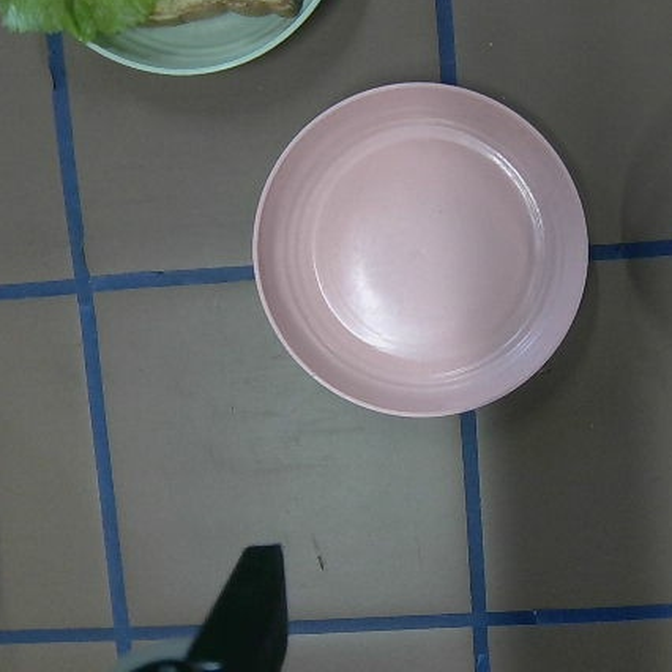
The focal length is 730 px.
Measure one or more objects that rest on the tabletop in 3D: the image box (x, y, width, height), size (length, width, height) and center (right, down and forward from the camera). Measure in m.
- pink plate: [252, 84, 336, 332]; [0.197, 0.197, 0.022]; [0.053, -0.052, 0.450] m

